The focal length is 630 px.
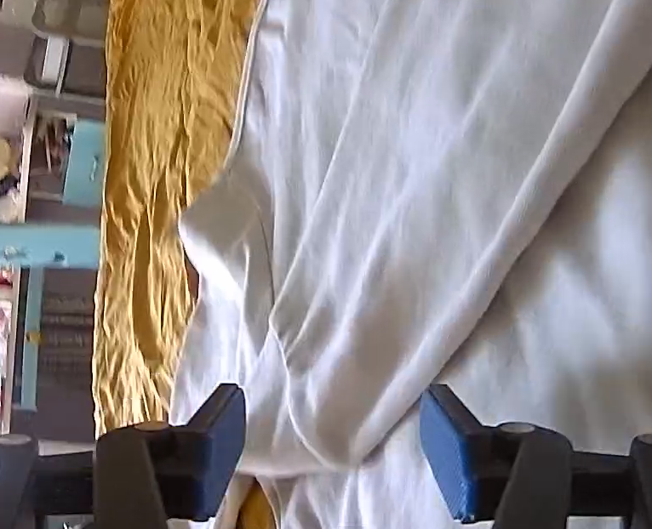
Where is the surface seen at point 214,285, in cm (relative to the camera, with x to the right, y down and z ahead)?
(-7.9, 1.5, 44.2)

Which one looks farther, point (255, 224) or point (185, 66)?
point (185, 66)

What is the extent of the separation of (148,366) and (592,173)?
18.97 inches

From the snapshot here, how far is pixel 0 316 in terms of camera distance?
2306 mm

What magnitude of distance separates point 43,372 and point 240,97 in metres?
2.322

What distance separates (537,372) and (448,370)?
1.60 inches

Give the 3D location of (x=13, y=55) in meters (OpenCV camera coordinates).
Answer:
(-1.029, -0.682, 1.827)

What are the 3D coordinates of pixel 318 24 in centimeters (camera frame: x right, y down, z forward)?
(-0.4, -13.6, 34.3)

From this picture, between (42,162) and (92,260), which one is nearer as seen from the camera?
(92,260)

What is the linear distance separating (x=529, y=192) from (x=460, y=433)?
0.086m

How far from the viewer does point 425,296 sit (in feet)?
0.708

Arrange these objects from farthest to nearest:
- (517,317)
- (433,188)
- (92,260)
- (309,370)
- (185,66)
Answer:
1. (92,260)
2. (185,66)
3. (309,370)
4. (433,188)
5. (517,317)

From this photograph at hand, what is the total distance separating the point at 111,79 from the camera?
1.211 m

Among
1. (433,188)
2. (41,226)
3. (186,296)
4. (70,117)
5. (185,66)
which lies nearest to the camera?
(433,188)

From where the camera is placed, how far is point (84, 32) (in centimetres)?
159.5

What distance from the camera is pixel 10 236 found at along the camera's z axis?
46.50 inches

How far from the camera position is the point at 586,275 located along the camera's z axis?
15.1cm

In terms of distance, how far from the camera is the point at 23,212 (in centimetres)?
200.6

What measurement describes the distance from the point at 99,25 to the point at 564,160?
5.760 feet

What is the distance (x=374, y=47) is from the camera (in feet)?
0.898

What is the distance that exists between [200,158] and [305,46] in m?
0.187

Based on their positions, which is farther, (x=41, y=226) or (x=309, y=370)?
(x=41, y=226)

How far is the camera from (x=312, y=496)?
285 millimetres
